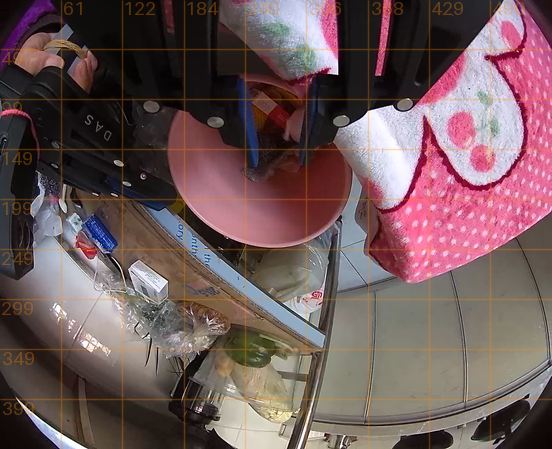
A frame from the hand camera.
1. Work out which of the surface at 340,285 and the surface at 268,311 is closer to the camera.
the surface at 268,311
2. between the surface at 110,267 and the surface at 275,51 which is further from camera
the surface at 110,267
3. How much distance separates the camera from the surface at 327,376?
about 733 millimetres
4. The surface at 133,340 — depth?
about 409 millimetres
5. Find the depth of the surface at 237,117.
about 76 millimetres
